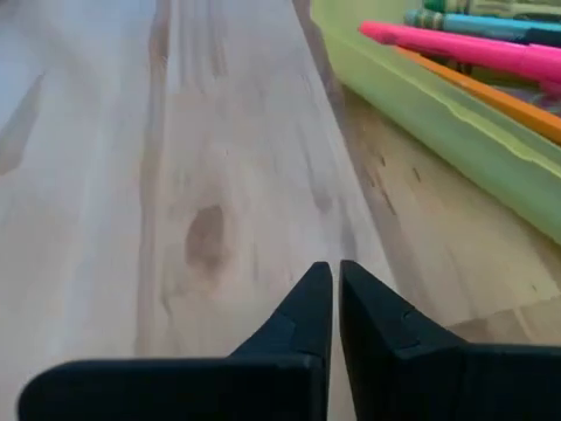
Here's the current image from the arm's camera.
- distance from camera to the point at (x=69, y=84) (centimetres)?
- 26.9 centimetres
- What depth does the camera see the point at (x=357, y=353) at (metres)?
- 0.079 metres
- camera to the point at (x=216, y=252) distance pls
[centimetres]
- 15.3 centimetres
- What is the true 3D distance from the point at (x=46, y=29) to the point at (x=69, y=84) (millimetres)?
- 116 millimetres
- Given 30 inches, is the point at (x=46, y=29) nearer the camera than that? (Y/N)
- Y
